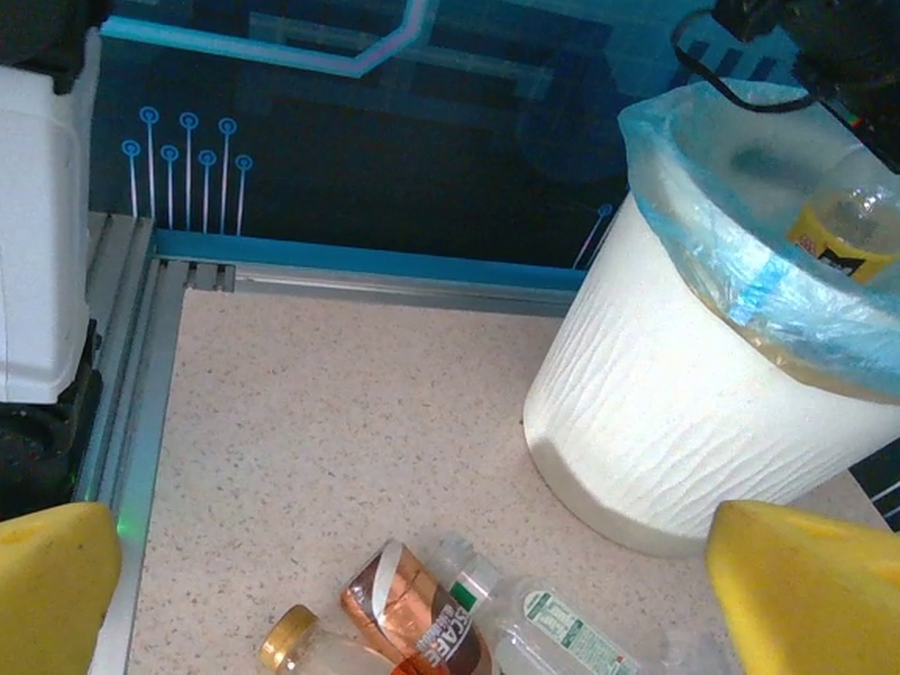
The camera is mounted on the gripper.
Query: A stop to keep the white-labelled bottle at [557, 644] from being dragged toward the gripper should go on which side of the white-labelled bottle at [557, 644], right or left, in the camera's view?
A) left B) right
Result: A
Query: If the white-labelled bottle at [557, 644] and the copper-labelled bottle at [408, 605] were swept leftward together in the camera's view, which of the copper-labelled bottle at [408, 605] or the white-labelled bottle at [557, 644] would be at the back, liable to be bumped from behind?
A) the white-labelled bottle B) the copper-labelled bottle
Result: A
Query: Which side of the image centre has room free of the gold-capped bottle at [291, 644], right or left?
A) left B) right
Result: B
